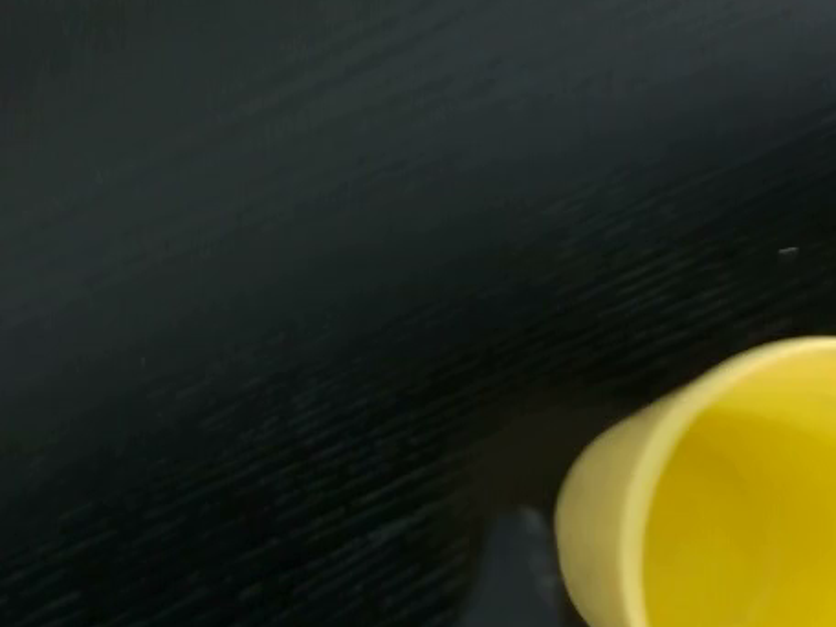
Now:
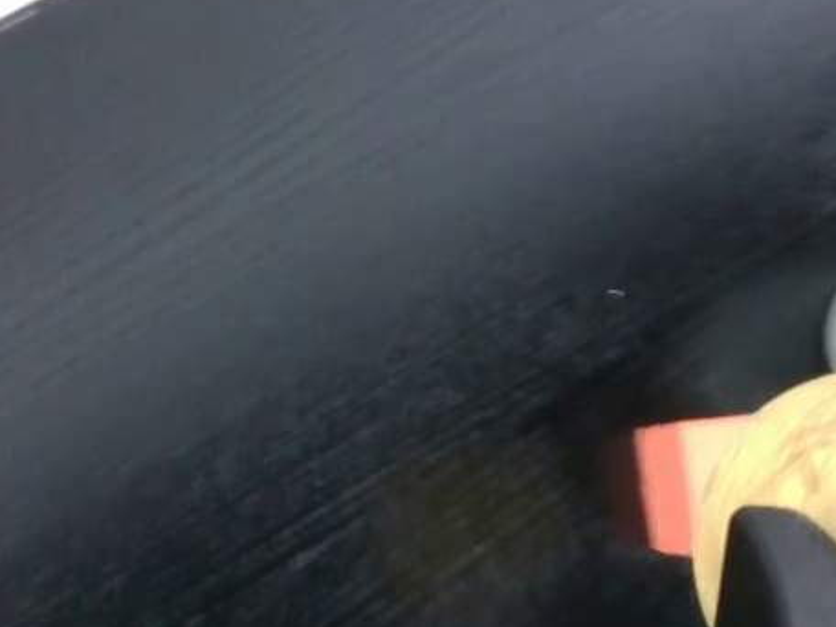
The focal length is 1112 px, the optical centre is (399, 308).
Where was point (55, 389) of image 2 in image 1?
[107, 291]
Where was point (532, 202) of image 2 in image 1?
[698, 132]
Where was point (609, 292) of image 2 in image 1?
[783, 250]
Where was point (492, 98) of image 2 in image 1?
[661, 2]
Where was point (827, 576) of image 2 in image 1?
on the gripper
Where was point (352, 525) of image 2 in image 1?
[450, 495]
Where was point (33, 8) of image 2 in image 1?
out of view
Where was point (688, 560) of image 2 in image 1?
out of view
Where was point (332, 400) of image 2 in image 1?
[438, 342]
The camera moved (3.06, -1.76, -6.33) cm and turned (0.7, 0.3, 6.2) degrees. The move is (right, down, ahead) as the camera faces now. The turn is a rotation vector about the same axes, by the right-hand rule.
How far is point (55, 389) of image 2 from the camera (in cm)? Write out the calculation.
Same point in image 1: (107, 291)
Lens distortion: small
Corrected for the turn = (107, 291) rotated by (-0.7, -0.3, -6.2) degrees = (101, 337)
Disparity in y = 337 - 389 = -52 px
Pixels from centre = 337 - 308 = 29 px
Depth = (focal length * move down - pixels from centre * move ahead) / disparity = (1112 * (-1.76) - 29 * (-6.33)) / (-52) = (-1957.12 - (-183.57)) / (-52) = -1773.55 / (-52) = 34.1 cm
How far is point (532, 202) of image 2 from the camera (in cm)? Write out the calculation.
Same point in image 1: (698, 132)
Lens distortion: small
Corrected for the turn = (698, 132) rotated by (-0.7, -0.3, -6.2) degrees = (671, 115)
Disparity in x = 671 - 532 = 139 px
Pixels from centre = 671 - 399 = 272 px
Depth = (focal length * move right - pixels from centre * move ahead) / disparity = (1112 * 3.06 - 272 * (-6.33)) / 139 = (3402.72 - (-1721.76)) / 139 = 5124.48 / 139 = 36.9 cm
